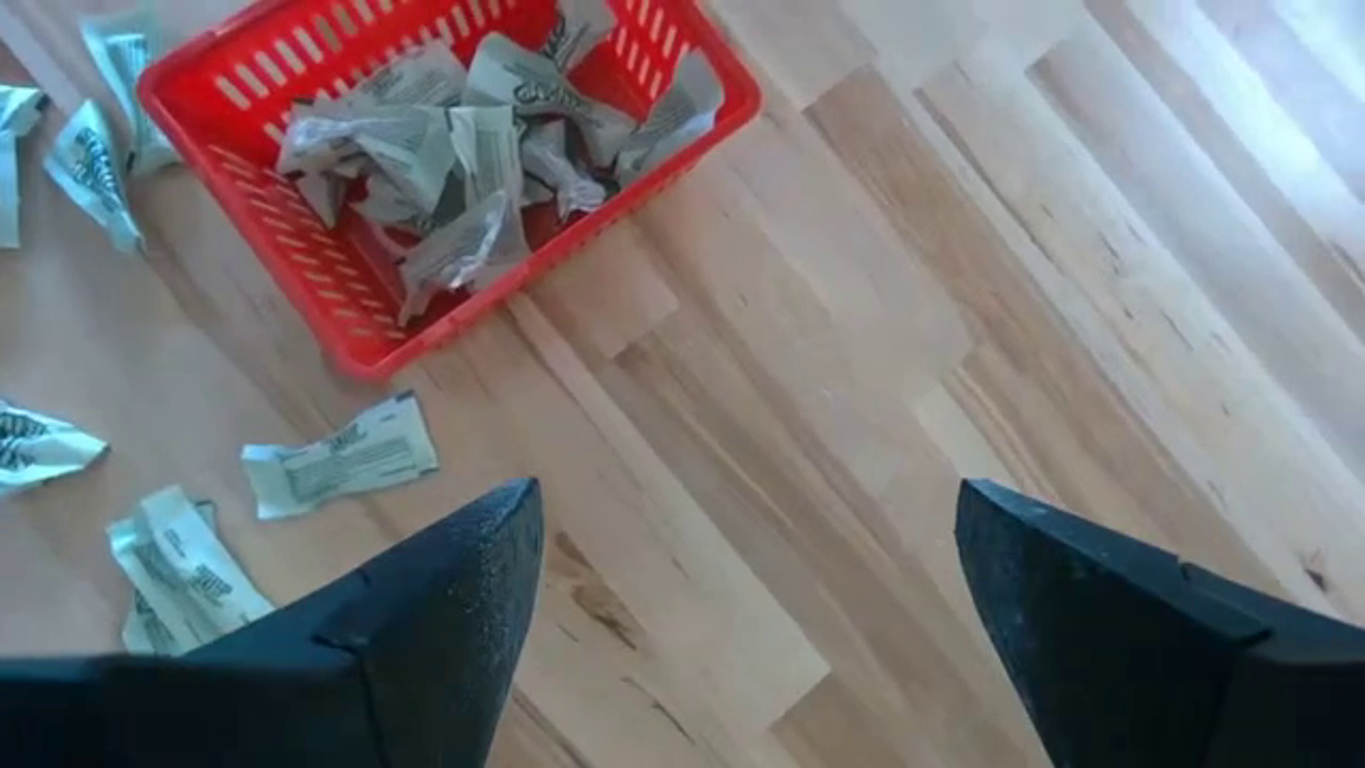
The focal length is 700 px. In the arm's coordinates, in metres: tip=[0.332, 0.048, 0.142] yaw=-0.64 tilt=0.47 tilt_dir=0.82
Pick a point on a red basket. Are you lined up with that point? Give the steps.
Red basket: pixel (295, 50)
Going straight down, the gripper lands at: (697, 477)
Offset right in the image: about -0.132 m
Offset up in the image: about 0.136 m
Image right, in the arm's axes = (cos(yaw), sin(yaw)) = (cos(-0.64), sin(-0.64)) = (0.802, -0.597)
Image up, in the arm's axes = (-sin(yaw), cos(yaw)) = (0.597, 0.802)
Move = offset right * image right + offset up * image up = -0.132 * (0.802, -0.597) + 0.136 * (0.597, 0.802) = (-0.025, 0.188) m
Target = tip + move = (0.332, 0.048) + (-0.025, 0.188) = (0.307, 0.236) m
Length of the move = sqrt((-0.025)^2 + 0.188^2) = 0.190 m
Lined up (within 0.02 m)? 0.190 >= 0.02, so no
